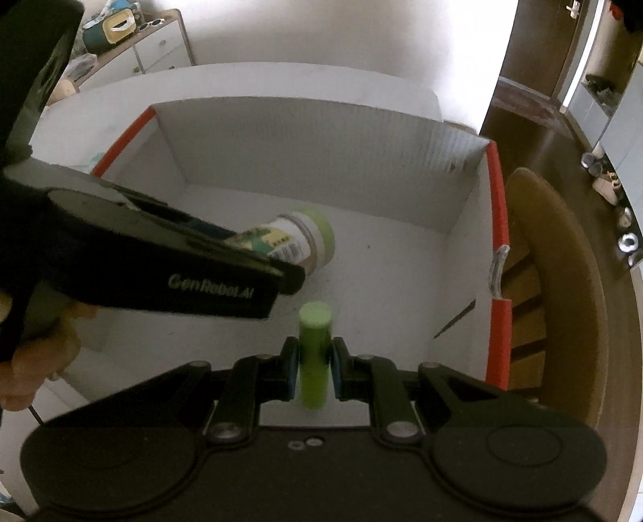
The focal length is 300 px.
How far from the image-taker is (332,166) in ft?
0.751

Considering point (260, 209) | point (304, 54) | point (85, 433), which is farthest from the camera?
point (304, 54)

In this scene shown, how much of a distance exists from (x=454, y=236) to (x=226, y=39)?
127.7 cm

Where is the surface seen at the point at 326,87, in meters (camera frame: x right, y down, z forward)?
(0.017, -0.273, 0.378)

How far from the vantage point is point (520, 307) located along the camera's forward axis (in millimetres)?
302

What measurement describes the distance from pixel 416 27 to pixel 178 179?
101.1 cm

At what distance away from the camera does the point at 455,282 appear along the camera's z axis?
18.8cm

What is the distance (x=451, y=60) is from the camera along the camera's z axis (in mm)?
796

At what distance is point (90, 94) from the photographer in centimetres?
51.6

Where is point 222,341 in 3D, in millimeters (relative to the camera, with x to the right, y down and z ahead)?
(-71, 52, 219)

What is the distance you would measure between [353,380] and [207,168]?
255 millimetres

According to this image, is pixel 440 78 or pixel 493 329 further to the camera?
pixel 440 78

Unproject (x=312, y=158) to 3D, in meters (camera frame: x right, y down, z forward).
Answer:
(-0.002, -0.093, 0.228)

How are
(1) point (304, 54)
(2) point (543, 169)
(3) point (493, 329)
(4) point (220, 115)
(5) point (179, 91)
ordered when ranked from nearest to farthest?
(3) point (493, 329), (4) point (220, 115), (5) point (179, 91), (1) point (304, 54), (2) point (543, 169)

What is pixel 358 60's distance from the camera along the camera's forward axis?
0.923m

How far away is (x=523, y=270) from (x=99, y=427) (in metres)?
0.398

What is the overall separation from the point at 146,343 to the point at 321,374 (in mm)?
171

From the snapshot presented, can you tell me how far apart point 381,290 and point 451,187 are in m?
0.097

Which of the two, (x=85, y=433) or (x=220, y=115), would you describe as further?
(x=220, y=115)

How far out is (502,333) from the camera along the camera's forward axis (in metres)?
0.104

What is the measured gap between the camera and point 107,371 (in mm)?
209

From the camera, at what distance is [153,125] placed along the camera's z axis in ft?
0.704

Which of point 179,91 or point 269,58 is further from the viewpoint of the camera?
point 269,58
